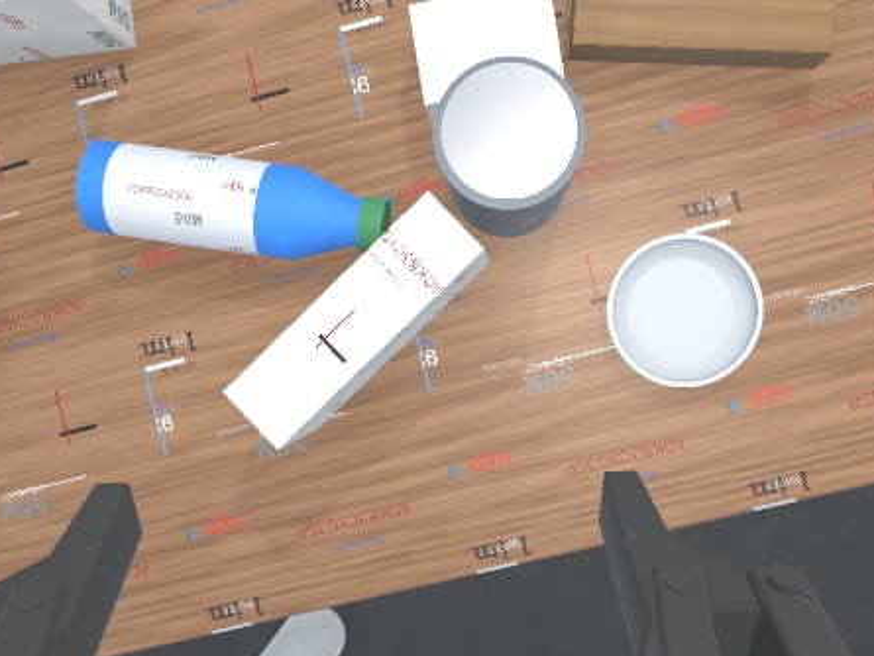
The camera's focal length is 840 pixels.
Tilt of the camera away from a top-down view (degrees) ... 5
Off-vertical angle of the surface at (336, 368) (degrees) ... 90
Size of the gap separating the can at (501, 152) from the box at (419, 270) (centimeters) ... 0.7
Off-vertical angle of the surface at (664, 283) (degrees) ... 90
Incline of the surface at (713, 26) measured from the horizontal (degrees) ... 0
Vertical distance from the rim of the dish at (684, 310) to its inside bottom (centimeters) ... 1.1
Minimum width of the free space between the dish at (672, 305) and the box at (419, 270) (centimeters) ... 6.9
